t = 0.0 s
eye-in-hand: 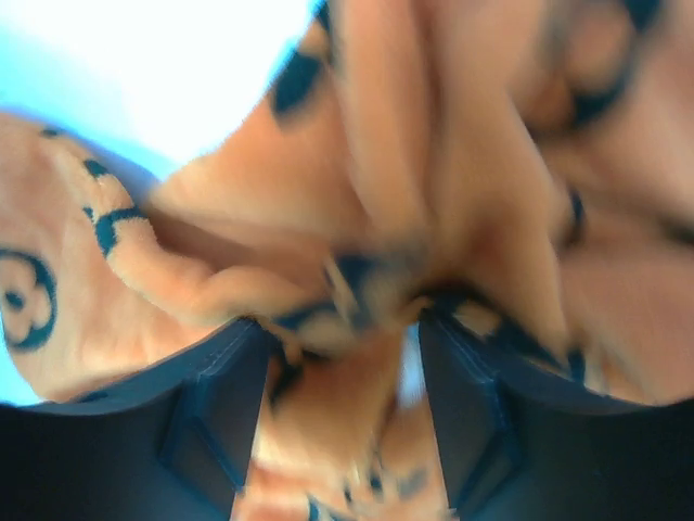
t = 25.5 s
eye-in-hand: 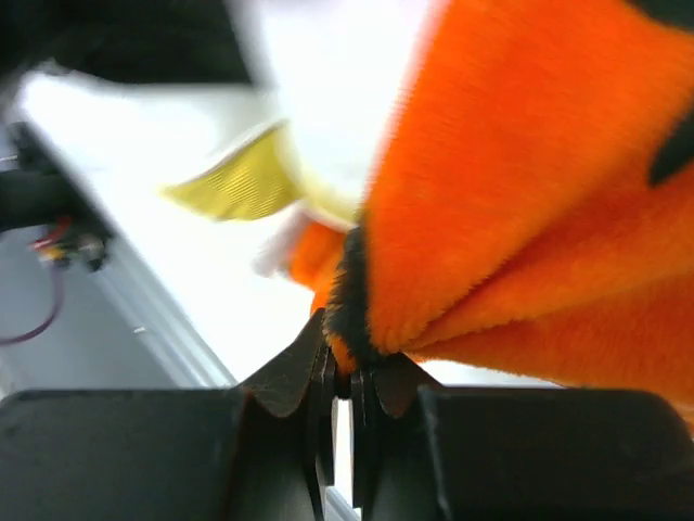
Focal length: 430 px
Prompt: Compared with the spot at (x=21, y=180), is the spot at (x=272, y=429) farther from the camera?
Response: No.

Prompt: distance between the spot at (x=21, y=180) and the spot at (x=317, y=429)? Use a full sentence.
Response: Going straight from the spot at (x=21, y=180) to the spot at (x=317, y=429) covers 50.6 centimeters.

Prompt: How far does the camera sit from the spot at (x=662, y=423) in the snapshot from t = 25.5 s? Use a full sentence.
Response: Looking through the camera, the spot at (x=662, y=423) in the snapshot from t = 25.5 s is about 3.1 centimeters away.

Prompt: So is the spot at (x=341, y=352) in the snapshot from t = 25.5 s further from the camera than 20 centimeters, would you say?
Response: No.

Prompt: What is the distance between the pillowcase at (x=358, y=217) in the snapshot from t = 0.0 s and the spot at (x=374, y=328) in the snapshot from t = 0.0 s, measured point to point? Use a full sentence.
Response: Between the pillowcase at (x=358, y=217) in the snapshot from t = 0.0 s and the spot at (x=374, y=328) in the snapshot from t = 0.0 s, the distance is 3.7 centimeters.

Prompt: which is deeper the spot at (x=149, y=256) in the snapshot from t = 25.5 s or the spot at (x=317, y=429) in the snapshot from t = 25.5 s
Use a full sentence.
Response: Depth comparison of the spot at (x=149, y=256) in the snapshot from t = 25.5 s and the spot at (x=317, y=429) in the snapshot from t = 25.5 s: the farther is the spot at (x=149, y=256) in the snapshot from t = 25.5 s.

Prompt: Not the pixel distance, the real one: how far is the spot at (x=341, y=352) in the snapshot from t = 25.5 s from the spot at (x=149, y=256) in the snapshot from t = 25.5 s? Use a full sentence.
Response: The vector from the spot at (x=341, y=352) in the snapshot from t = 25.5 s to the spot at (x=149, y=256) in the snapshot from t = 25.5 s has a length of 38.6 centimeters.

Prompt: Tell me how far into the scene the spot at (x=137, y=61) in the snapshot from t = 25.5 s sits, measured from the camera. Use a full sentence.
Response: The depth at the spot at (x=137, y=61) in the snapshot from t = 25.5 s is 14.3 centimeters.

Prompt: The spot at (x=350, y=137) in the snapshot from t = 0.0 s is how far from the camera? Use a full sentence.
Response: The image puts the spot at (x=350, y=137) in the snapshot from t = 0.0 s at a depth of 12.1 centimeters.

